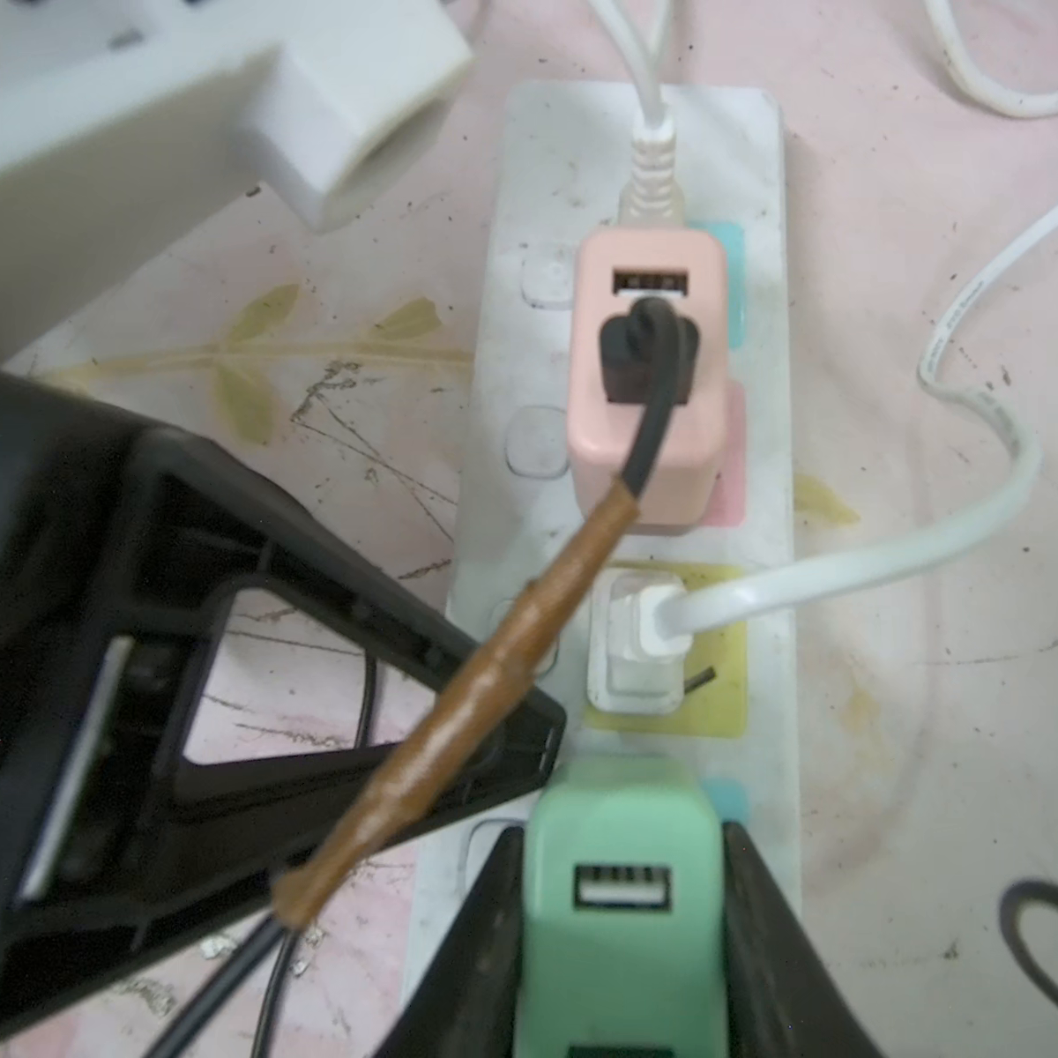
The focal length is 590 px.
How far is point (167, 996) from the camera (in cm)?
13.8
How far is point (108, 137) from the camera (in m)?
0.07
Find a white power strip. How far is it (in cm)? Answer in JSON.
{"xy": [567, 122], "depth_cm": 16.4}
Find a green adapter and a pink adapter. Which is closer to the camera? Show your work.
Green adapter: at (620, 994), depth ≈ 7.5 cm
Pink adapter: at (632, 262), depth ≈ 10.3 cm
Comparison: 7.5 < 10.3
Answer: green adapter
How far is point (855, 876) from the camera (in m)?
0.14
